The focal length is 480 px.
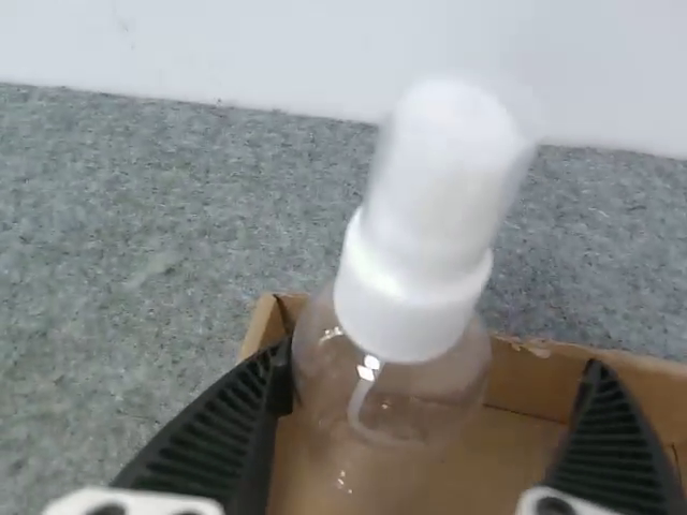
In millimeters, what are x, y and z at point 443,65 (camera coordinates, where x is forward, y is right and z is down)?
(238, 44, -94)

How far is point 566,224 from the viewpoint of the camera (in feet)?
0.774

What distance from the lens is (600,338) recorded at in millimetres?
204

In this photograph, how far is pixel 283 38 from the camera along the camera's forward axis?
23.7 cm

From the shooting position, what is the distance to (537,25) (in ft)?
0.712

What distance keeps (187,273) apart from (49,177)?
9.4 centimetres

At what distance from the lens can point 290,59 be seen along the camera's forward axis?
0.246 meters

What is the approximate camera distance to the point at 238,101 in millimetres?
271

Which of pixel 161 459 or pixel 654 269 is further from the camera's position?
pixel 654 269

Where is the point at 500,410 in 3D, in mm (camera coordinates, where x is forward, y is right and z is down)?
(184, 56, 58)

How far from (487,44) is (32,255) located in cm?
23.2

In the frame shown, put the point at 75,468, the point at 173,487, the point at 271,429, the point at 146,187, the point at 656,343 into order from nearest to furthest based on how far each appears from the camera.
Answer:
1. the point at 173,487
2. the point at 271,429
3. the point at 75,468
4. the point at 656,343
5. the point at 146,187

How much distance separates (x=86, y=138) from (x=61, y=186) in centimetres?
3.2

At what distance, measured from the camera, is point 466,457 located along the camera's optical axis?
0.174 m

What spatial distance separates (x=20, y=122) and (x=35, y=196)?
0.057 m

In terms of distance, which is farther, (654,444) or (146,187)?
(146,187)

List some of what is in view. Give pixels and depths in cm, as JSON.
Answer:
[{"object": "cardboard box", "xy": [526, 370], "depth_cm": 16.0}]

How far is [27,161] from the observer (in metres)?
0.251
